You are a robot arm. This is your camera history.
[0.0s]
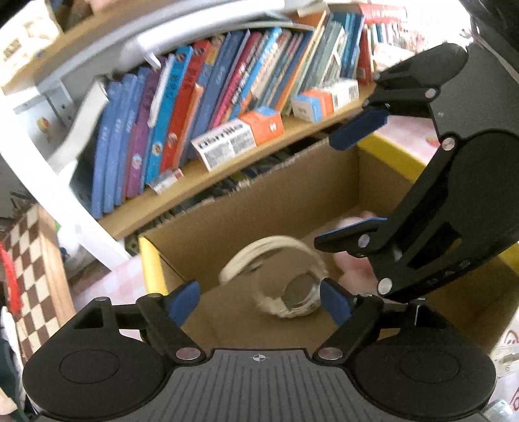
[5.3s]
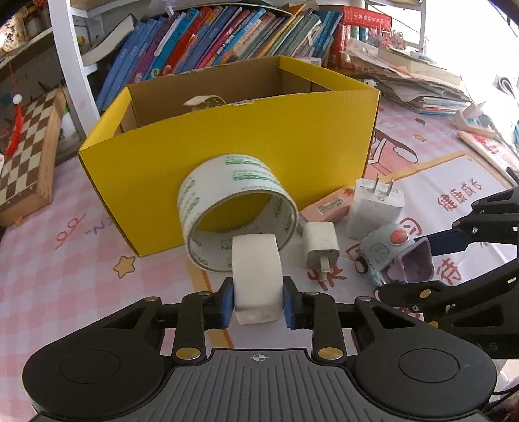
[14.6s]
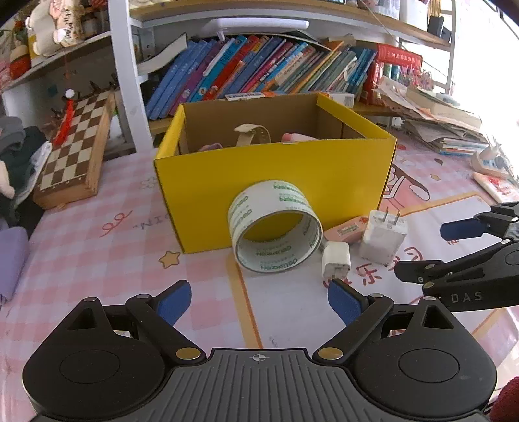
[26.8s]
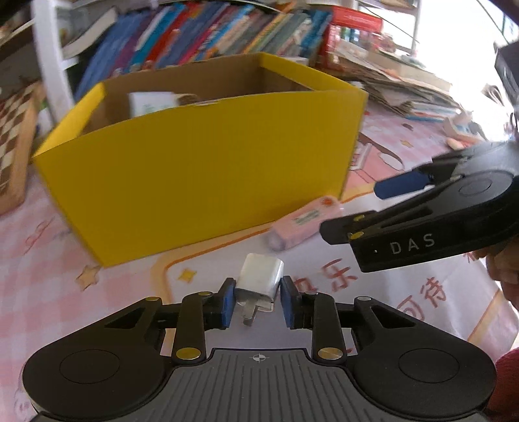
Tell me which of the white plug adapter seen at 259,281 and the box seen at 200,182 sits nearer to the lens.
the white plug adapter
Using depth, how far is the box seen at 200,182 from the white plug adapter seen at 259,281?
about 76 mm
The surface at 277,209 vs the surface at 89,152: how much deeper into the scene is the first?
about 99 mm
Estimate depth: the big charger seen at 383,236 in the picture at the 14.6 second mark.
about 220 mm
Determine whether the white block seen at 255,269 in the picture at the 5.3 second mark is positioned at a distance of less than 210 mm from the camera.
yes
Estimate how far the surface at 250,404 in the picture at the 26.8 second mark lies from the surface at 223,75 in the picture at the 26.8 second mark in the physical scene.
about 350 mm
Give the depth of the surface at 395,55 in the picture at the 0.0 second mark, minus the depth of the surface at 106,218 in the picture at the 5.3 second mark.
143 mm
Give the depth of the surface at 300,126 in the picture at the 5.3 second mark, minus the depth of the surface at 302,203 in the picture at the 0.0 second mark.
-77 mm
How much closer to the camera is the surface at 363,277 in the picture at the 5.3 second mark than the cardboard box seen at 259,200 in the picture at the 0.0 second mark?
38 mm
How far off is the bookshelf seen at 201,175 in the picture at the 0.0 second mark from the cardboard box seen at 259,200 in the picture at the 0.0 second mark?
about 178 mm
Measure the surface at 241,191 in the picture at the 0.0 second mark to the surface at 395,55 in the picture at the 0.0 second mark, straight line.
about 518 mm
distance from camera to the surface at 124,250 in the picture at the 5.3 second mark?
about 215 mm
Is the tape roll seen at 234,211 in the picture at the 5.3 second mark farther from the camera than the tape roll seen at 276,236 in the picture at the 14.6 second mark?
no
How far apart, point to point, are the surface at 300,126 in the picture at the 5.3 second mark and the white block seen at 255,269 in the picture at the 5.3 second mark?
about 107 mm
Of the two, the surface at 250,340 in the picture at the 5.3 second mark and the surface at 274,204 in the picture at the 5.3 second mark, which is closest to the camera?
the surface at 250,340 in the picture at the 5.3 second mark
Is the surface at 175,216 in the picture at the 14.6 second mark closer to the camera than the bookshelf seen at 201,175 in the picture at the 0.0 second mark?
yes
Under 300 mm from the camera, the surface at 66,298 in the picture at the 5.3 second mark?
yes
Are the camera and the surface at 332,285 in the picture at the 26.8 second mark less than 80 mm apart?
no
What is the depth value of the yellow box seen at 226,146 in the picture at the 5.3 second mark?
about 161 mm
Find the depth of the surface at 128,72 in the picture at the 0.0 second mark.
about 271 mm
